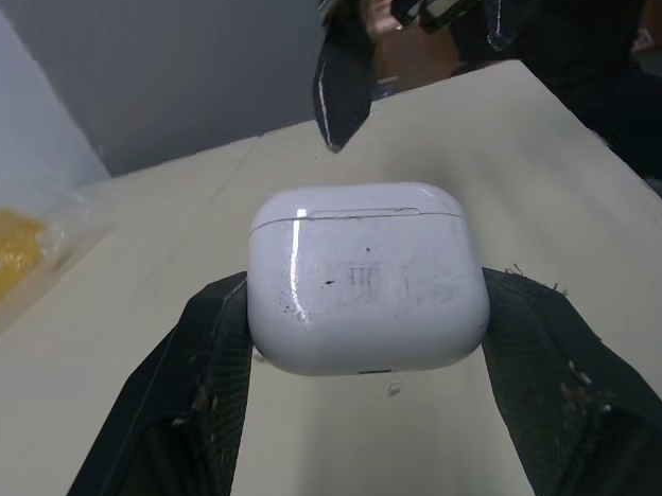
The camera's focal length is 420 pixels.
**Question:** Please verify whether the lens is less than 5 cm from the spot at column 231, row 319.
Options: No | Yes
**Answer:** No

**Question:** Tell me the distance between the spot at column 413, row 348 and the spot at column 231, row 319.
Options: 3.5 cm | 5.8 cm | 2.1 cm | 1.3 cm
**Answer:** 3.5 cm

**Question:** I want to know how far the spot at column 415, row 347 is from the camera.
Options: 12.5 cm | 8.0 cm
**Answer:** 8.0 cm

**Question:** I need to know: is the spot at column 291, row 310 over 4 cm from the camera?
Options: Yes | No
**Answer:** Yes

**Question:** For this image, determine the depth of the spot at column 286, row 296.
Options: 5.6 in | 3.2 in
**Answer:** 3.2 in

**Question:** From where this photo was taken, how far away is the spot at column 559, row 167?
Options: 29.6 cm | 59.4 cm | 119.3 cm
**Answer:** 29.6 cm

